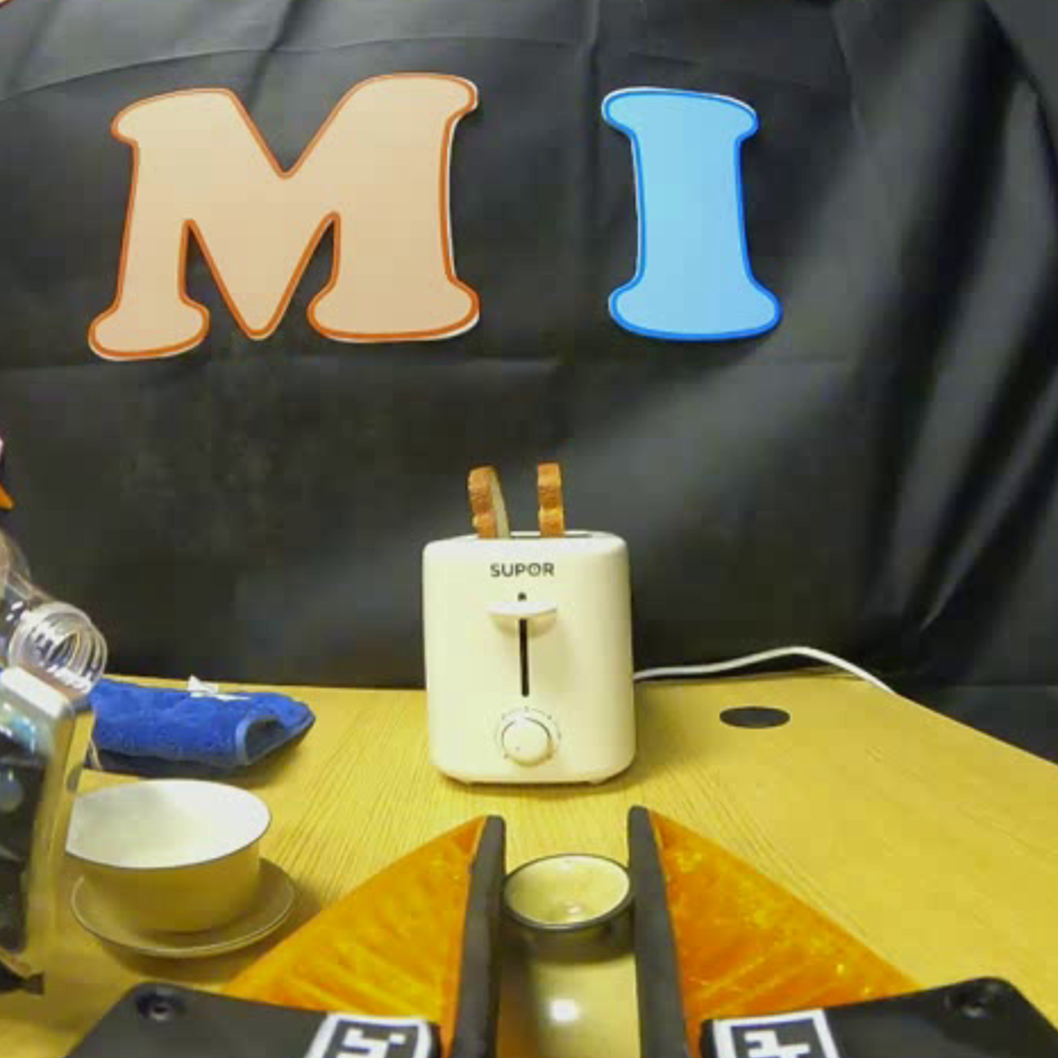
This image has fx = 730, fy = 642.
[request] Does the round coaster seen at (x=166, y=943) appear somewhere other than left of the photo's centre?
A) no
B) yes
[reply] A)
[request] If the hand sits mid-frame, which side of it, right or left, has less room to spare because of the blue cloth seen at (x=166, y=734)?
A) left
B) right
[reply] A)
